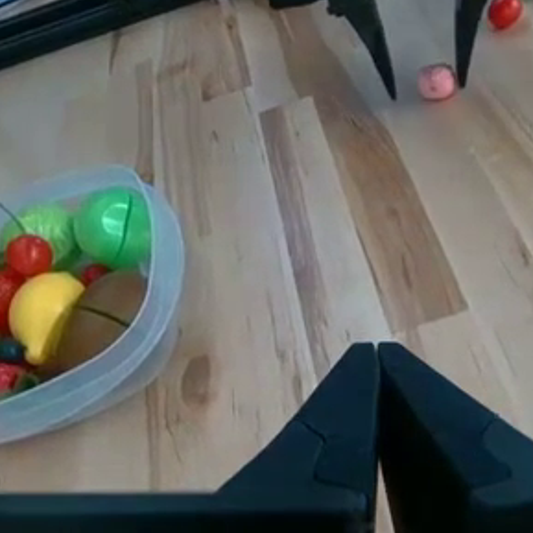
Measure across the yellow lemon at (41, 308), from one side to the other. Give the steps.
Physical span ≈ 4.1 cm
Opposite edges: (24, 344), (58, 274)
Span in pixels = √((58 - 24)² + (344 - 274)²) = 78 px
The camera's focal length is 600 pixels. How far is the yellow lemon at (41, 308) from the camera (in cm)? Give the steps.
Distance from the camera = focal length × physical span / span in pixels = 600 × 4.1 / 78 = 31.5 cm
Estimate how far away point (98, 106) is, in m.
0.542
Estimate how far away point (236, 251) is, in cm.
38.7
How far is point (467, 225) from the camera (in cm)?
35.7
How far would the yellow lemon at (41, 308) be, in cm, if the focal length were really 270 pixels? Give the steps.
Distance from the camera = focal length × physical span / span in pixels = 270 × 4.1 / 78 = 14.2 cm
